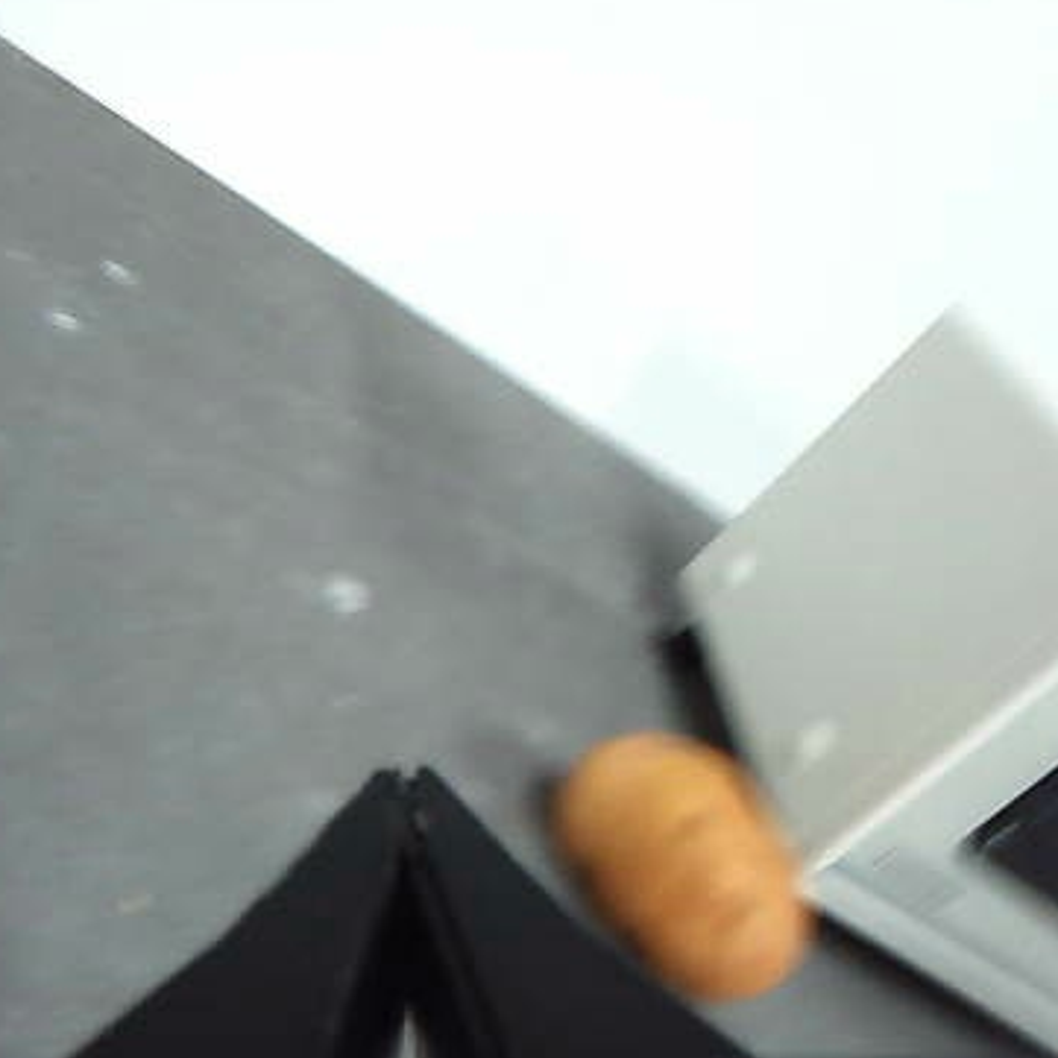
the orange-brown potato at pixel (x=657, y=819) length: 3 inches.
